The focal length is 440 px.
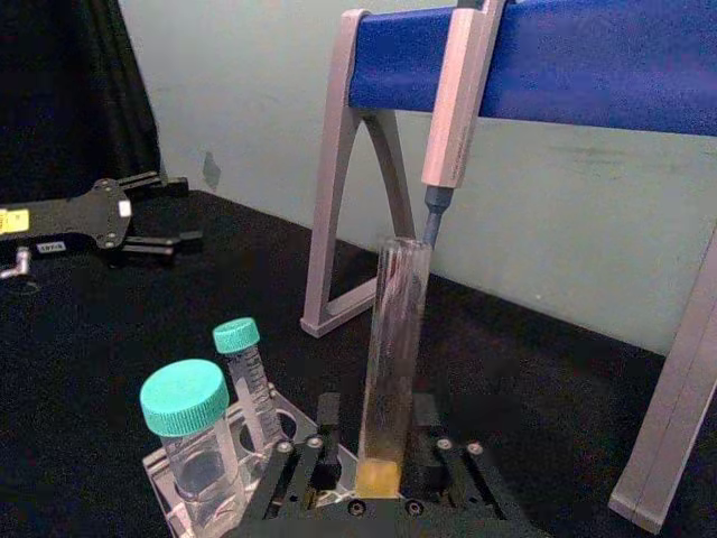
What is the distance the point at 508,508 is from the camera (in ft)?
0.371

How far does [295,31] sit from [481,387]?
18.46 inches

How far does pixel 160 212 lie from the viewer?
76.9 centimetres

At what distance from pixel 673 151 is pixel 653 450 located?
0.215m

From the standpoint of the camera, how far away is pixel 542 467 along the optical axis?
279 mm

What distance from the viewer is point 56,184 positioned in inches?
33.70

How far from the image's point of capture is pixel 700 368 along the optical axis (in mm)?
215

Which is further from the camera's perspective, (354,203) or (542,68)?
(354,203)

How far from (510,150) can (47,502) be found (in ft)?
1.439

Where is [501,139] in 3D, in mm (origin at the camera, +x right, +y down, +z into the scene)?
(134, -120, 406)

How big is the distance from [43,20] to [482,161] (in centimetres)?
83.7

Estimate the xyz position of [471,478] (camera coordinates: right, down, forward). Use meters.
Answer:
(0.033, 0.060, 0.127)

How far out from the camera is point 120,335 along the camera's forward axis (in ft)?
1.415

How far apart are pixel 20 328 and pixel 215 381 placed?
15.34 inches

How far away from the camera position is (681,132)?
0.209 meters

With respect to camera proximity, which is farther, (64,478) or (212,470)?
(64,478)

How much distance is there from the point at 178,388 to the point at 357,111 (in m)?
0.268

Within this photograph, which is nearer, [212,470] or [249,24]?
[212,470]

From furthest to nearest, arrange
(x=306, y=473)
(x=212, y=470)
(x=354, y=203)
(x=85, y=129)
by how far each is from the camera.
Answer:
(x=85, y=129)
(x=354, y=203)
(x=212, y=470)
(x=306, y=473)

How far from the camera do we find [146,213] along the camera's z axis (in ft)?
2.518

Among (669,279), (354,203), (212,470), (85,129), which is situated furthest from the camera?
(85,129)

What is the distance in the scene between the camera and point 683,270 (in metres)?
0.343

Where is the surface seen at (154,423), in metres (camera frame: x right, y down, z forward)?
(-0.080, 0.061, 0.173)
